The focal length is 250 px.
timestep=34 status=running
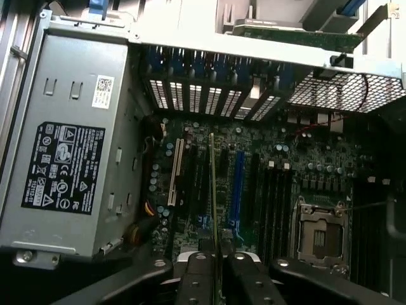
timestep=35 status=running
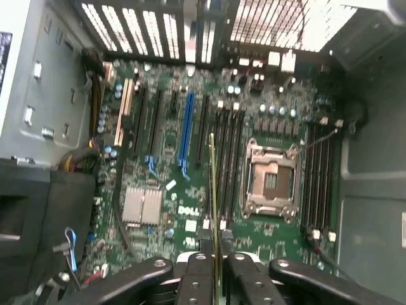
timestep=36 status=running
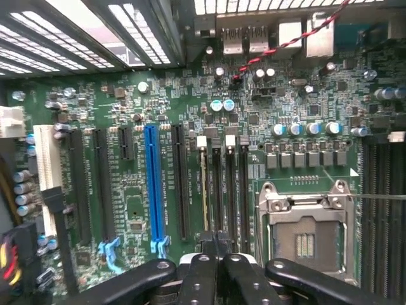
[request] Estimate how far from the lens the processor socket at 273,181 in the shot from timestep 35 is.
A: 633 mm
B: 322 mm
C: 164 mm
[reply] B
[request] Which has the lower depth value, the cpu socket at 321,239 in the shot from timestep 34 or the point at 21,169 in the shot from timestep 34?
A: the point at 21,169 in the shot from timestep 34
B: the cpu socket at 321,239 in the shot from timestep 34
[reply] A
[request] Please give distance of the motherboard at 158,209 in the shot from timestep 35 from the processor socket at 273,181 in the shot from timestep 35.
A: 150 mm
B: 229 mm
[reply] A
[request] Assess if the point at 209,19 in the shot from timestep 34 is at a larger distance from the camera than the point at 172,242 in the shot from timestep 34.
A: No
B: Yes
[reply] B
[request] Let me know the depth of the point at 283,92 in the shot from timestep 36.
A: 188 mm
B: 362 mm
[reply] A
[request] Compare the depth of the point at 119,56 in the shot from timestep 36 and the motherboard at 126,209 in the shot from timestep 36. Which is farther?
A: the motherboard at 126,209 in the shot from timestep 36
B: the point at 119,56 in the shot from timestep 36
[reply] A
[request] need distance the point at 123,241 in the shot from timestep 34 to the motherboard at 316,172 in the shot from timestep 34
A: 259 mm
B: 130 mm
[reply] A
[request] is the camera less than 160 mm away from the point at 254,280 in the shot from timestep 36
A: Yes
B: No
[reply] A
